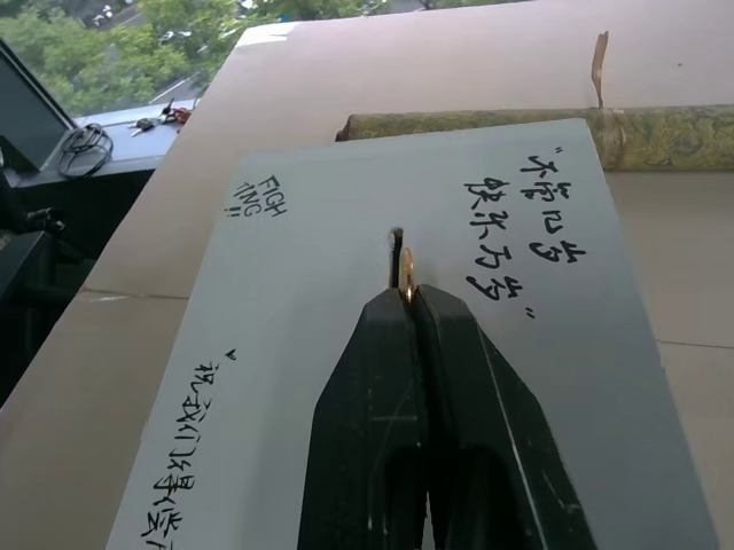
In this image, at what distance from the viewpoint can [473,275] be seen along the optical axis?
12.0cm

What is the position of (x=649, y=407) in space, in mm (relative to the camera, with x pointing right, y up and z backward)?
(58, -27, -92)

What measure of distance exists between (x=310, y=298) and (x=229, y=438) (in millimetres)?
41

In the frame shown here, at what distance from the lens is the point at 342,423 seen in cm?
6.1

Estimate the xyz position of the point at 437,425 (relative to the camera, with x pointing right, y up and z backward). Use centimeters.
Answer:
(1.0, -2.1, -6.4)

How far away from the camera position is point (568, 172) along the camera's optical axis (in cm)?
13.2

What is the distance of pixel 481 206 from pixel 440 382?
0.257ft

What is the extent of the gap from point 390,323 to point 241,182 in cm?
10.7

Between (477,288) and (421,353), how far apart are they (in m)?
0.05

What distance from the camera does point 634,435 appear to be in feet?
0.29

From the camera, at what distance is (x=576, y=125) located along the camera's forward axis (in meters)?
0.14

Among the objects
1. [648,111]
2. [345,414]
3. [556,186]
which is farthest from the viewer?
[648,111]

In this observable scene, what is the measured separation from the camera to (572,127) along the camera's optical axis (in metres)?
0.14

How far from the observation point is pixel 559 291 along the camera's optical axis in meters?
0.11

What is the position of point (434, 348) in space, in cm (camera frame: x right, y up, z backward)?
(1.1, -1.1, -7.2)

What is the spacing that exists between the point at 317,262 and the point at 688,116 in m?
0.31

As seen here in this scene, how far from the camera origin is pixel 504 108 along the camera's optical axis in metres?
0.40

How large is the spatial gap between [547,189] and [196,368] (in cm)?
11.0

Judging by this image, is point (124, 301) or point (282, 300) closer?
point (282, 300)

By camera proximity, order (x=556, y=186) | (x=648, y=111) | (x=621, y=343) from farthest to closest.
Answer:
1. (x=648, y=111)
2. (x=556, y=186)
3. (x=621, y=343)

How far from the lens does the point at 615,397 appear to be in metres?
0.09

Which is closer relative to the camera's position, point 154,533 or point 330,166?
point 154,533

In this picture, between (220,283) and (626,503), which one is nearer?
(626,503)
